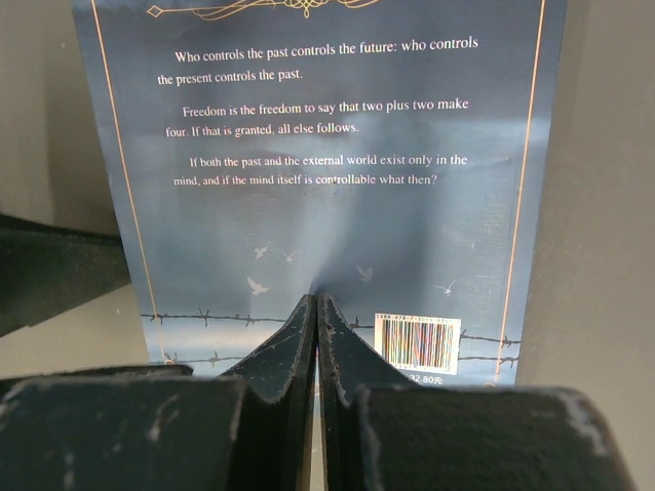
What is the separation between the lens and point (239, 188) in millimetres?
138

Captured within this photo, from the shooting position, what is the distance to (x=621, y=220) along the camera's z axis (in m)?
0.13

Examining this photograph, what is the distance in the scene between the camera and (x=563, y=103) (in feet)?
0.41

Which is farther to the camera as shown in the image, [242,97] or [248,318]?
[248,318]

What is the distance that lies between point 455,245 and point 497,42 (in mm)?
61

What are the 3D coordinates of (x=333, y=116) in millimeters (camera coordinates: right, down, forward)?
(2, -40, 126)

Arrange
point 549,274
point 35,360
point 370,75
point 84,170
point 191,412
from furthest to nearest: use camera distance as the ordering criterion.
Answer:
point 35,360 > point 84,170 > point 549,274 > point 370,75 > point 191,412

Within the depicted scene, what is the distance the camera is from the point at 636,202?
131mm

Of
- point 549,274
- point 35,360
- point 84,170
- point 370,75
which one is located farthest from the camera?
point 35,360

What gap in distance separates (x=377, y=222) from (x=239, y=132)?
0.178 ft

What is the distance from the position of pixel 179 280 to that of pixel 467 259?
0.346 ft

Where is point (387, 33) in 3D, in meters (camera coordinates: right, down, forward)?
(0.017, -0.062, 0.117)

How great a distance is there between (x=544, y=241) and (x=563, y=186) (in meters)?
0.02

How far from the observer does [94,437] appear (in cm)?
3.1

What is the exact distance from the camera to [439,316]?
14.3cm

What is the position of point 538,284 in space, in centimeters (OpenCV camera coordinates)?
(7.7, 1.4, 14.6)

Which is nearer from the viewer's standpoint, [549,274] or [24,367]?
[549,274]

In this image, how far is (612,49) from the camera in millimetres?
119

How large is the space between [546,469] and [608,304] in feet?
0.47

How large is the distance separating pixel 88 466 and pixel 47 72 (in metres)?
0.18

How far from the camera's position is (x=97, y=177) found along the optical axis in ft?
0.56

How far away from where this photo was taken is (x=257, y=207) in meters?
0.14
